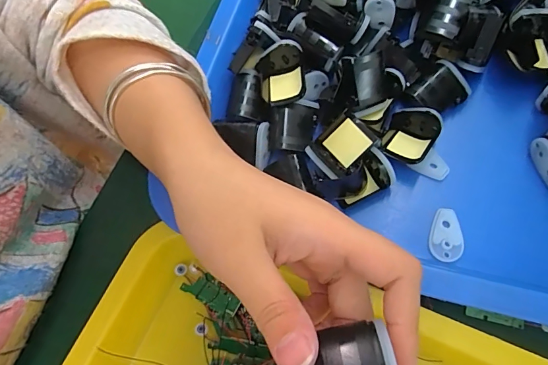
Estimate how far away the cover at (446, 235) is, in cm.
25.9
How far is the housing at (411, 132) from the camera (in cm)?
28.0
